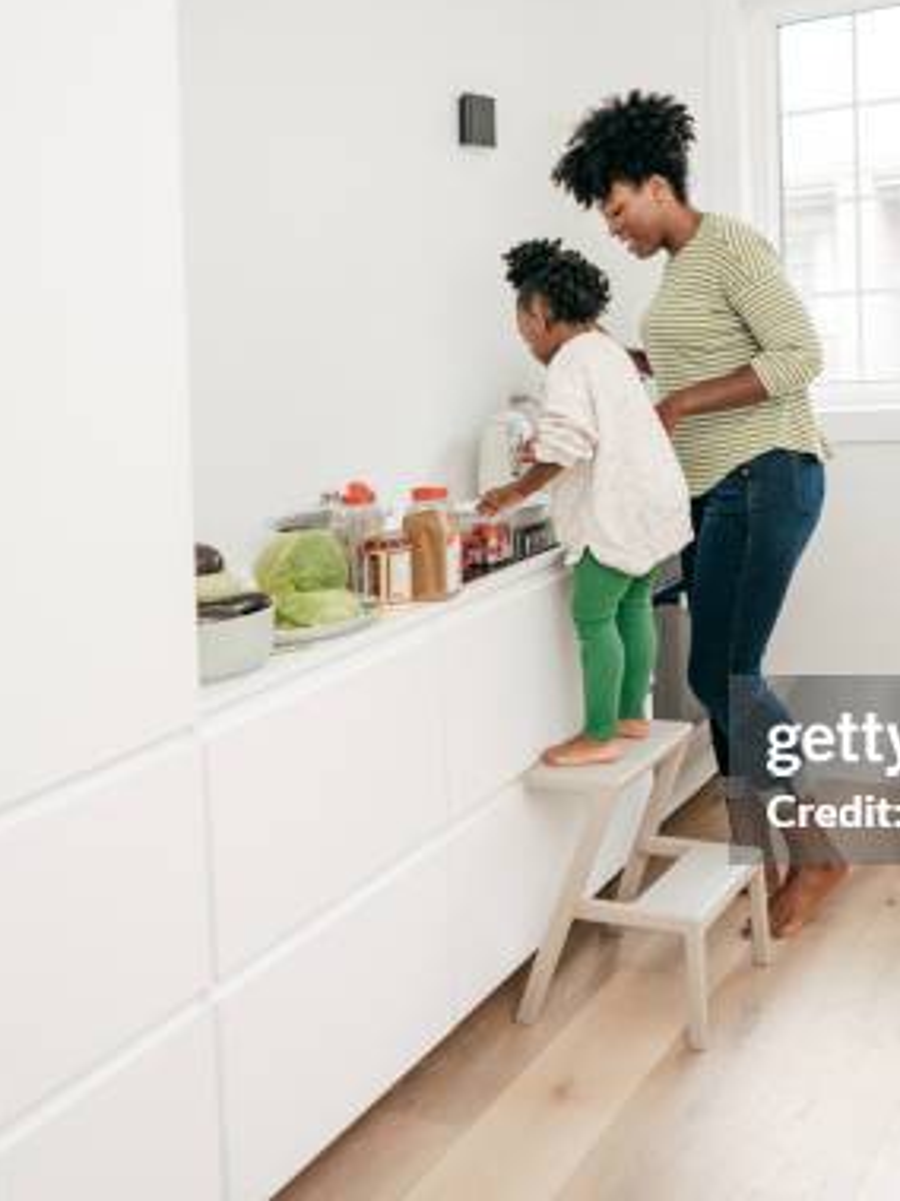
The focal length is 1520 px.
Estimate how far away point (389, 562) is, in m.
2.445
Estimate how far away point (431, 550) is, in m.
2.497
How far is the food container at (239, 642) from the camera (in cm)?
194.9
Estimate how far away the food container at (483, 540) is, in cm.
273.5
